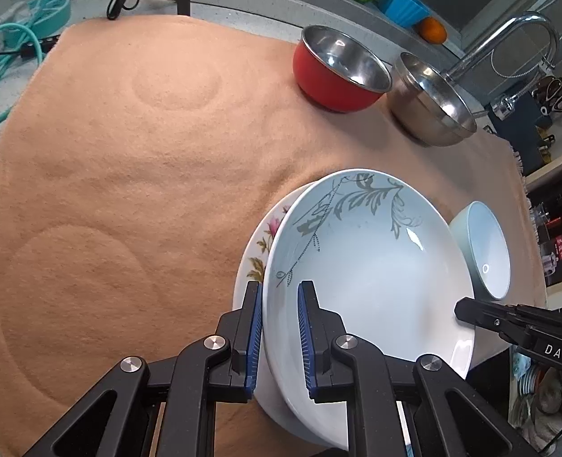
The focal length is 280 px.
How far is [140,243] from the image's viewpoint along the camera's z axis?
158 mm

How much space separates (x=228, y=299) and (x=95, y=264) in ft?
0.291

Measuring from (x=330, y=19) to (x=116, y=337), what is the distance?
0.525 metres

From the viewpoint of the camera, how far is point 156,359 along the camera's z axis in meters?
0.140

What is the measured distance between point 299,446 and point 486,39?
1.825ft

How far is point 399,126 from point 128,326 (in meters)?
0.357

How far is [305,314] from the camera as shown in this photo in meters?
0.095

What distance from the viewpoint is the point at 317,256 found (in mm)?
163

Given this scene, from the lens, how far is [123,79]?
0.607 feet

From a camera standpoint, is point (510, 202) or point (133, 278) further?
point (510, 202)

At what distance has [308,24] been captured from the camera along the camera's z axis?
38.2cm

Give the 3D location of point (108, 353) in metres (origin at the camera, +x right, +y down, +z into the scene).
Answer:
(-0.102, 0.075, 0.129)

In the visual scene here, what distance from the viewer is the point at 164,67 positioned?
0.676 feet

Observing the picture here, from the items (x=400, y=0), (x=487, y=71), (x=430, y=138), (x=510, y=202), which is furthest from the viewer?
(x=487, y=71)

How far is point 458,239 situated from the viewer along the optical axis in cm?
22.3

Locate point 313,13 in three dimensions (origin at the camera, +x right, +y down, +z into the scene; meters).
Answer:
(0.056, -0.364, 0.362)

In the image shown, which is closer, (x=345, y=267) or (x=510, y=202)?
(x=345, y=267)

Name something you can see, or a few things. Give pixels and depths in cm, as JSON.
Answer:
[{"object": "faucet", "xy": [486, 45], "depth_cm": 26.6}, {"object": "desk", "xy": [239, 17], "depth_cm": 33.7}, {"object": "orange", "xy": [434, 29], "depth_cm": 40.8}, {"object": "peach felt cloth", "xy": [129, 170], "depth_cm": 16.7}, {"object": "bare steel bowl", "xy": [431, 106], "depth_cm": 25.4}]
